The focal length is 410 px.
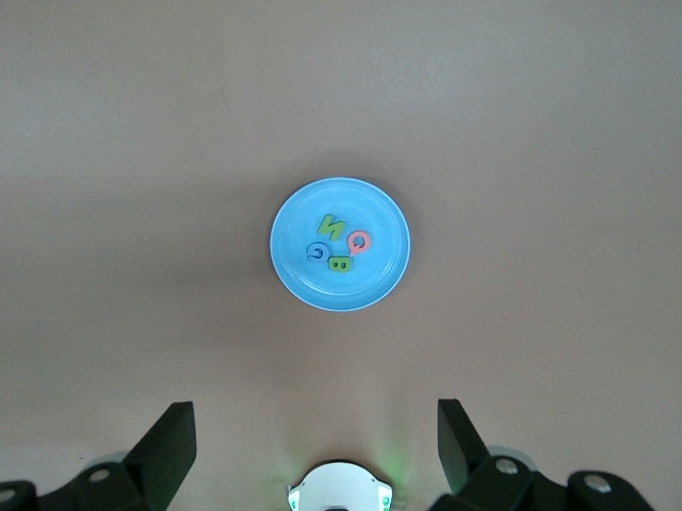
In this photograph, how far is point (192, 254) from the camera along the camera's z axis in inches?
24.23

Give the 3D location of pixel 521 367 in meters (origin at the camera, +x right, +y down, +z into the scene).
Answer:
(0.291, 0.181, 0.670)

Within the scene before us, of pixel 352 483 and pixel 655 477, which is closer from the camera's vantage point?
pixel 352 483

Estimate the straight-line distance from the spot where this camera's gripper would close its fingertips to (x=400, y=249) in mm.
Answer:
448

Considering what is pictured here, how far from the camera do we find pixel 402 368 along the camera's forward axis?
0.67m

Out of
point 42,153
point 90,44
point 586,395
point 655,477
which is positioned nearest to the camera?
point 90,44

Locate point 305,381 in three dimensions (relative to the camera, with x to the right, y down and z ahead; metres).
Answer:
(-0.063, 0.206, 0.681)

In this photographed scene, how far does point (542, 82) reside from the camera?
1.762 ft

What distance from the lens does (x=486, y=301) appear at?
0.64m

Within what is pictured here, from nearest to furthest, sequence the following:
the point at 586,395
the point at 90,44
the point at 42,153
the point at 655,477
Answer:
the point at 90,44
the point at 42,153
the point at 586,395
the point at 655,477

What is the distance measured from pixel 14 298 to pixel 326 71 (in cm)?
59.0

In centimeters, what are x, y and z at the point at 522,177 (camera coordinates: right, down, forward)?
(25.1, -11.2, 57.5)

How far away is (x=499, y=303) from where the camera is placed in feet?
2.08

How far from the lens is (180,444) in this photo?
0.444ft

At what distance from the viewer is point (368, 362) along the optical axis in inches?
26.35

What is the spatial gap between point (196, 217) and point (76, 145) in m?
0.19

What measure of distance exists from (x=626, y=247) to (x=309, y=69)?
52.2 centimetres

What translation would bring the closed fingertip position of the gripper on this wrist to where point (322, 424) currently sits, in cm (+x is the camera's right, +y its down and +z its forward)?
(-2.5, 22.8, 54.4)

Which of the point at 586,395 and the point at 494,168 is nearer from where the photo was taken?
the point at 494,168

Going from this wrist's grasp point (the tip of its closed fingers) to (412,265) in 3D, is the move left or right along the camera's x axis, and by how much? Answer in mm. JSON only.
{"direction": "right", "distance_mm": 115}

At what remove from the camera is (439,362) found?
668 mm

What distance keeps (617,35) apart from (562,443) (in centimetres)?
64.2

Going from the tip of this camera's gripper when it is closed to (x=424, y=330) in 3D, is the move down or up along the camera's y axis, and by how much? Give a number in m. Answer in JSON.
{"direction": "down", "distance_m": 0.056}

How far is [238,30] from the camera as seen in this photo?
0.52 meters

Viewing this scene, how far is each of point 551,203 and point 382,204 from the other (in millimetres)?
243

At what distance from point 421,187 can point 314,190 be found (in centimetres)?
15.0

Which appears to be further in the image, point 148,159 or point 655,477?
point 655,477
